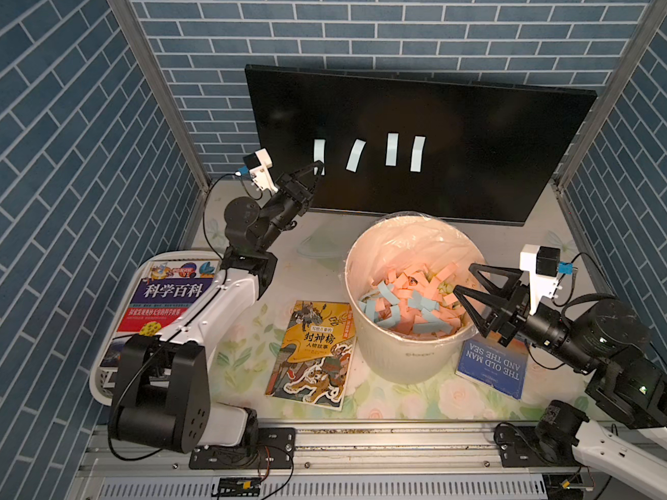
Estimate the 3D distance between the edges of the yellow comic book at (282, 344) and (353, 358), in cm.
17.4
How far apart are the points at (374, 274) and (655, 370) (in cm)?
51.1
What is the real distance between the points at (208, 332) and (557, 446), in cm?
61.1
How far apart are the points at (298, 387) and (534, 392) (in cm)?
51.6
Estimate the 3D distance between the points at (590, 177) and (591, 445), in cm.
77.3
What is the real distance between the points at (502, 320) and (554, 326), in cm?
7.6
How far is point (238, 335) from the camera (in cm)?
90.1
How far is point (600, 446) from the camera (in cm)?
61.3
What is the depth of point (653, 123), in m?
0.876
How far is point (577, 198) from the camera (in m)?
1.204
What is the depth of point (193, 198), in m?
1.214
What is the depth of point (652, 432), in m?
0.469
